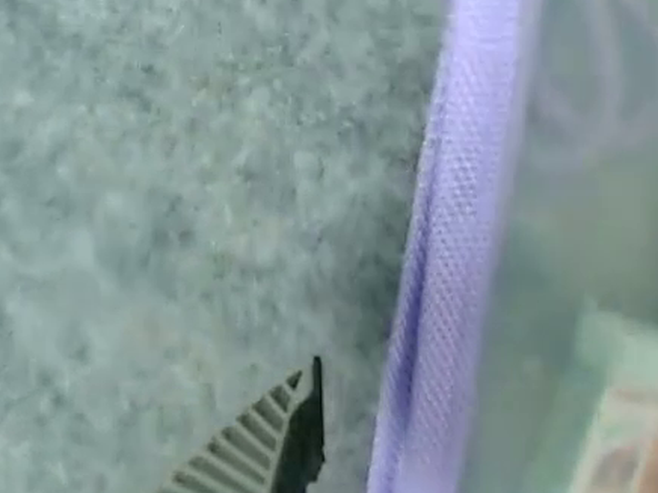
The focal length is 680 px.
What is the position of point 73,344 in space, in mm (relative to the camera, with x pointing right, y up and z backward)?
(-51, -20, -141)

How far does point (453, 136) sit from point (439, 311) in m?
0.033

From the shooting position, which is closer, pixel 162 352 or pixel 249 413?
pixel 249 413

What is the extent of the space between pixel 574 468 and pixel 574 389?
1.8 cm

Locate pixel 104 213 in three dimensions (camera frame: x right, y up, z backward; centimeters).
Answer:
(-4.3, 0.6, -13.5)

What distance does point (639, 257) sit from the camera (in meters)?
0.138

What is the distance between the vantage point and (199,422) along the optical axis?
14.5cm

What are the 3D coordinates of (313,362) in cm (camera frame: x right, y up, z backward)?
(-0.3, -2.2, -12.9)

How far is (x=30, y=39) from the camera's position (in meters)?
0.128

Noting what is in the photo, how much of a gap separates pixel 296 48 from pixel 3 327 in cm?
7.9

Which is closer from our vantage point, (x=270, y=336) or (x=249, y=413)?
(x=249, y=413)

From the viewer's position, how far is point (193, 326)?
0.140 metres

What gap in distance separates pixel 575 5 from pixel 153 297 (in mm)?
98

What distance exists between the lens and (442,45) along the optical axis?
0.128 metres

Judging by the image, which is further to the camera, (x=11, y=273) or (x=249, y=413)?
(x=11, y=273)

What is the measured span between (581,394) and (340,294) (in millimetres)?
57

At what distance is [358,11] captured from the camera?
0.127m

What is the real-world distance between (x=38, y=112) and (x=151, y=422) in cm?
6.5

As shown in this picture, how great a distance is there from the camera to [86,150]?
13.2 cm

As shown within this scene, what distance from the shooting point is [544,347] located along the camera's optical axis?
14.2cm

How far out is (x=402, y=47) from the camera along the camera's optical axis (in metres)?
0.128
